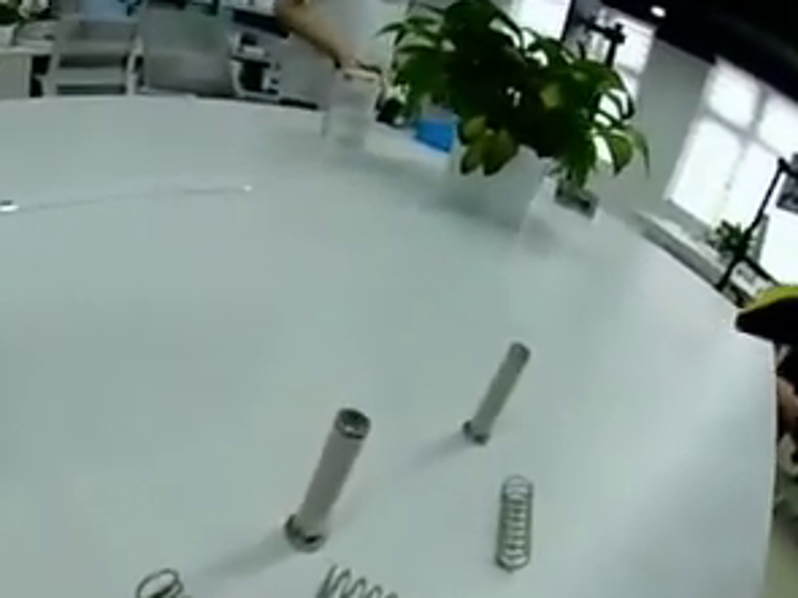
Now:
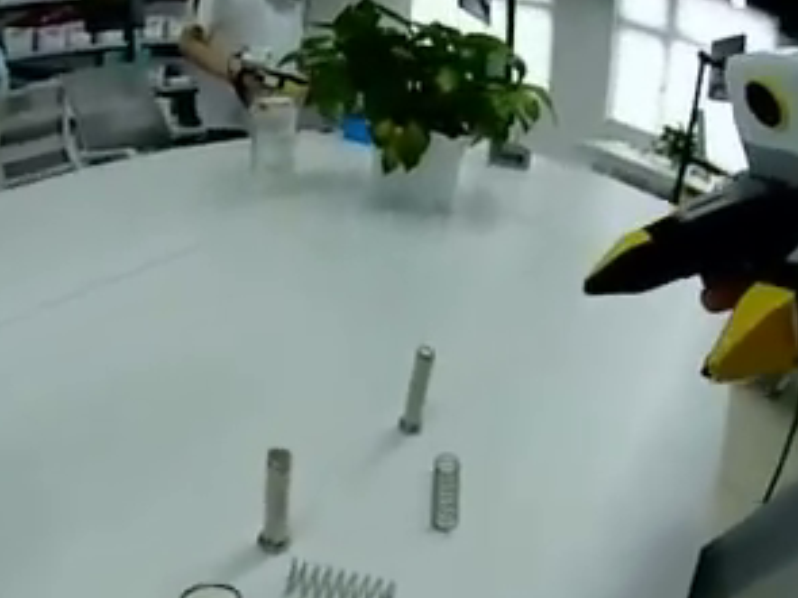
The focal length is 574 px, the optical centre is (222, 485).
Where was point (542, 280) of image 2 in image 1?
[613, 320]
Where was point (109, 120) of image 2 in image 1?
[177, 65]
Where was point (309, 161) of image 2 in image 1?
[378, 147]
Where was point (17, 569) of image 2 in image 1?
out of view
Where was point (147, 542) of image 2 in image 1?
[138, 497]
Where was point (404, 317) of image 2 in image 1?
[471, 316]
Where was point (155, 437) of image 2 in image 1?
[172, 368]
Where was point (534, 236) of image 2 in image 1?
[598, 279]
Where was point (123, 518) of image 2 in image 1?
[111, 458]
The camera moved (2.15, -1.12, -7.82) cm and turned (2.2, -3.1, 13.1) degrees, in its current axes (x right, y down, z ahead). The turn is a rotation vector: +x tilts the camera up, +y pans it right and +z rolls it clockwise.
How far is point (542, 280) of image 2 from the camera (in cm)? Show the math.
Match in image 1: (613, 320)
Lens distortion: too large to triangulate
Depth by eye ≈ 57.6 cm
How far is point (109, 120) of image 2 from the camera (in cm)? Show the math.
Match in image 1: (177, 65)
Lens distortion: too large to triangulate
Depth by eye ≈ 194.6 cm
